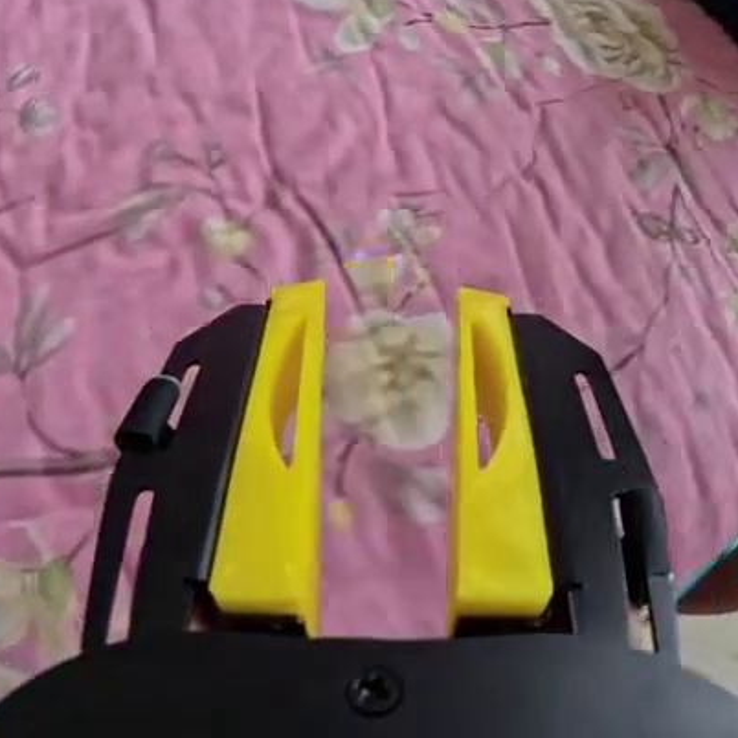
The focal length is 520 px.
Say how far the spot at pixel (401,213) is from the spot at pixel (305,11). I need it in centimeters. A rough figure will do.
~21 cm
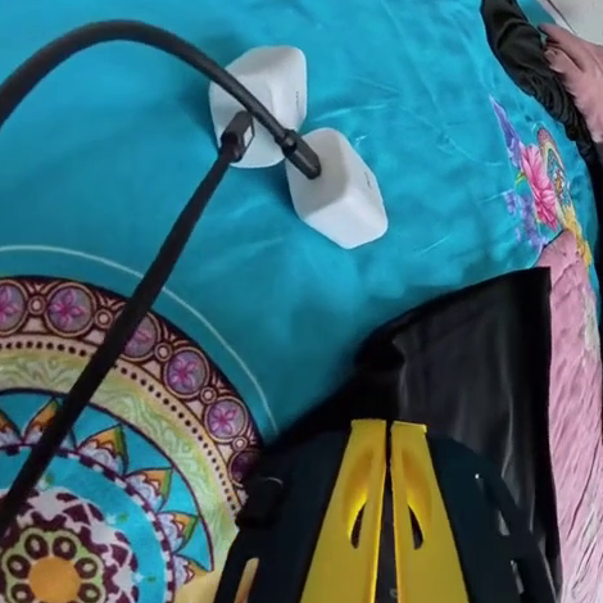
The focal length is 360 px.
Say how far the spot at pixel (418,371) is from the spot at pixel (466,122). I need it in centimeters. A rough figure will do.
~28 cm
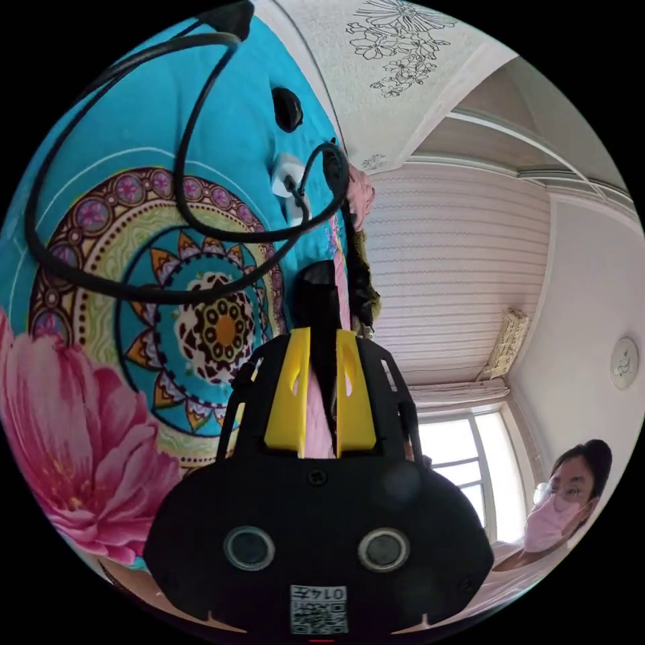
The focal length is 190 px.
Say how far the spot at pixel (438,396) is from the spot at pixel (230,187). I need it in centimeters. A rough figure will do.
~334 cm
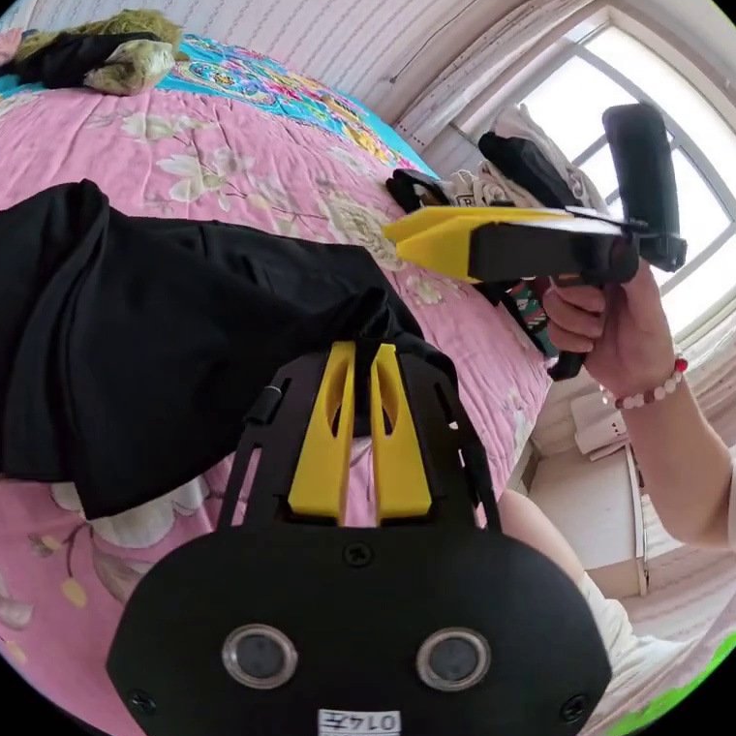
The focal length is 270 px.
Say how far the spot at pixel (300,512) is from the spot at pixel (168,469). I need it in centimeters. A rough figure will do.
~12 cm
